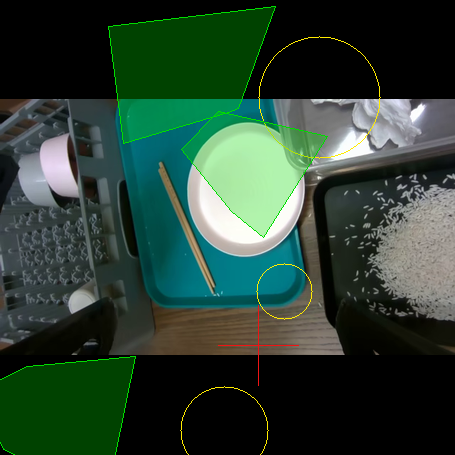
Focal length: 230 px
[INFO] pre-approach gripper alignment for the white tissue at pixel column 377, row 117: 155 mm to the right, 76 mm up
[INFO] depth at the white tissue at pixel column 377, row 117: 235 mm
